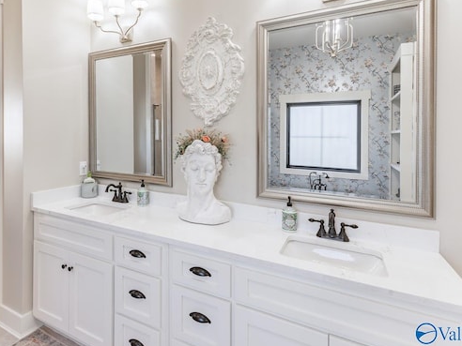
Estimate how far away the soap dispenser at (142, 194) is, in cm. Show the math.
Opposite edges: (143, 179), (142, 206)
Real span ≈ 19.9 cm
Span in pixels = √((143 - 142)² + (206 - 179)²) = 27 px
Focal length ≈ 290 px
Depth = focal length × real span / span in pixels = 290 × 19.9 / 27 = 213.7 cm
